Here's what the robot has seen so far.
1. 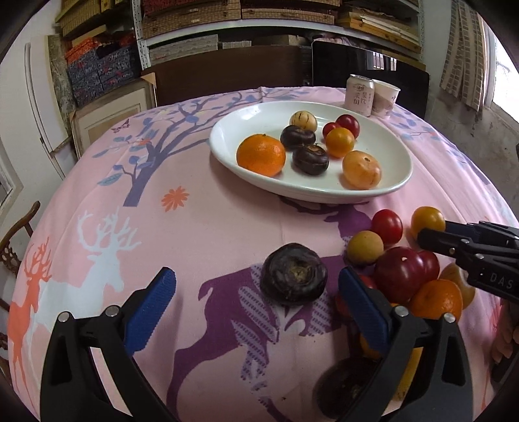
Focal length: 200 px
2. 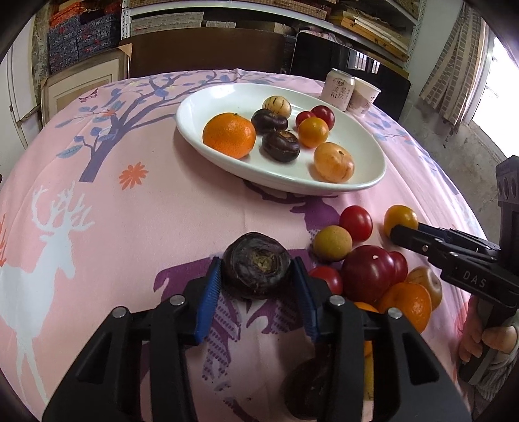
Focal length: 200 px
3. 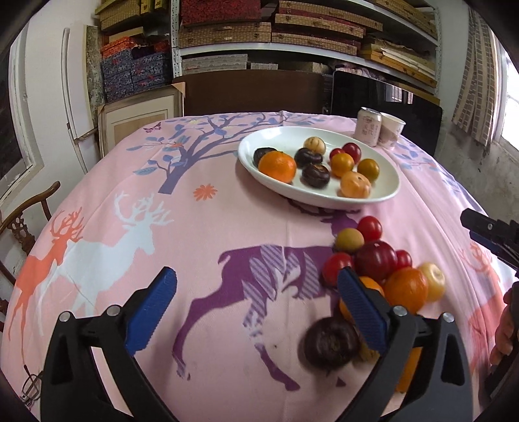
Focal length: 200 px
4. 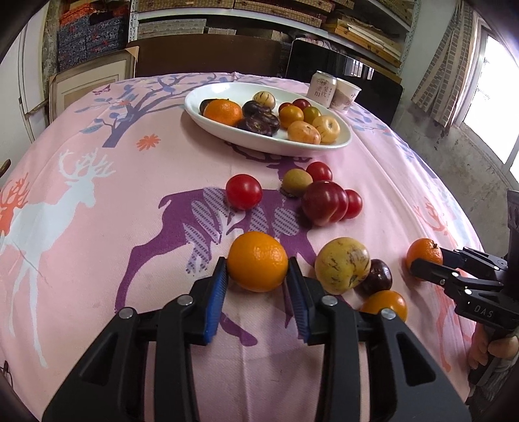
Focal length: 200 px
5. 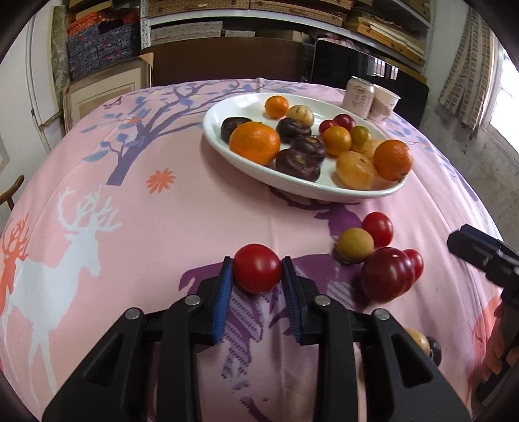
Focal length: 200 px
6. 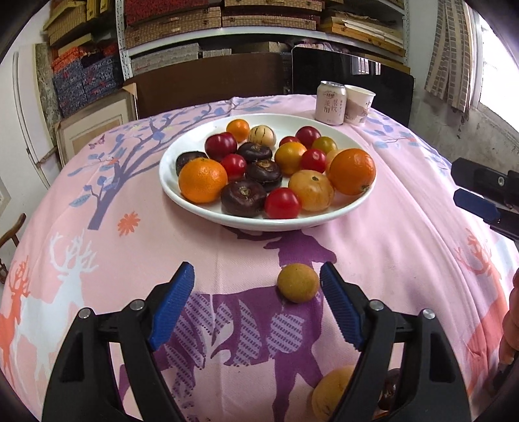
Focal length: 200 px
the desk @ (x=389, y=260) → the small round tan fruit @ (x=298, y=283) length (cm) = 10.0
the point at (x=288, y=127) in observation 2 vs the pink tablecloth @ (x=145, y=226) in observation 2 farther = point at (x=288, y=127) in observation 2
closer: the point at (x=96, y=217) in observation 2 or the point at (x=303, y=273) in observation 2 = point at (x=303, y=273) in observation 2
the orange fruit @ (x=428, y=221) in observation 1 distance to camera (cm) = 12.7
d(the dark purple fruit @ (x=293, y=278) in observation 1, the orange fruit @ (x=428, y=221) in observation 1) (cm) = 13.2
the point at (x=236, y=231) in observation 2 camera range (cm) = 14.6
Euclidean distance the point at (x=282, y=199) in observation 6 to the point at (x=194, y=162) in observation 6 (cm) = 8.8
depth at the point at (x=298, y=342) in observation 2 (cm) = 10.3
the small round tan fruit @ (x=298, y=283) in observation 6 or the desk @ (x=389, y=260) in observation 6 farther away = desk
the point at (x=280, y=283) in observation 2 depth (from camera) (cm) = 10.8
